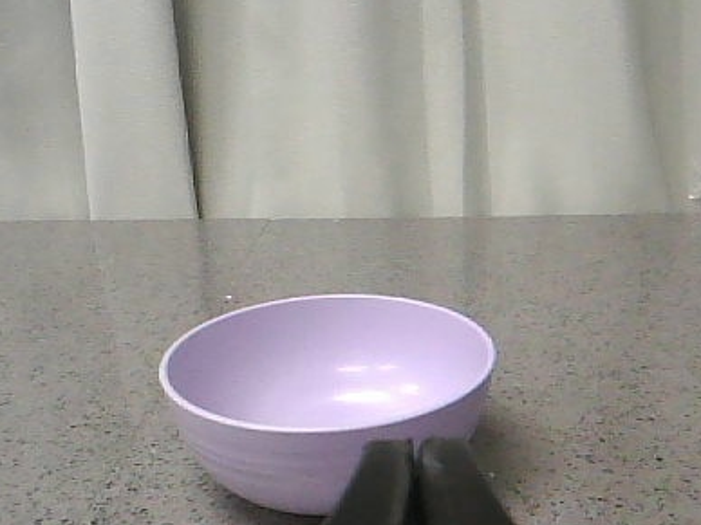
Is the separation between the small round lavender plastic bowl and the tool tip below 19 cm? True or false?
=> False.
